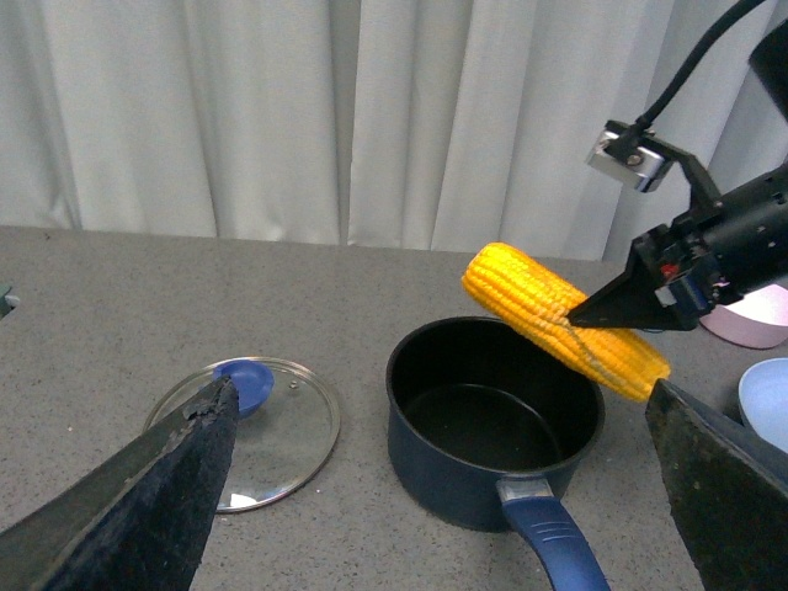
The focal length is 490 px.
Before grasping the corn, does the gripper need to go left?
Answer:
no
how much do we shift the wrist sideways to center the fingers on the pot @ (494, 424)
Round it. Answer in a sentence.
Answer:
Relative to the jaws, the side-to-side position of the pot @ (494, 424) is 0.08 meters right.
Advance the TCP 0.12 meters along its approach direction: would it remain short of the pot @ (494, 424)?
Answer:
yes
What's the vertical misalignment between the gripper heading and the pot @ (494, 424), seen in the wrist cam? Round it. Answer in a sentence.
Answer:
In the eye-in-hand camera, the up/down gap between the gripper's aim and the pot @ (494, 424) is 0.25 meters down.
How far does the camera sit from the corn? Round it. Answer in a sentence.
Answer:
The corn sits 0.34 meters from the camera.
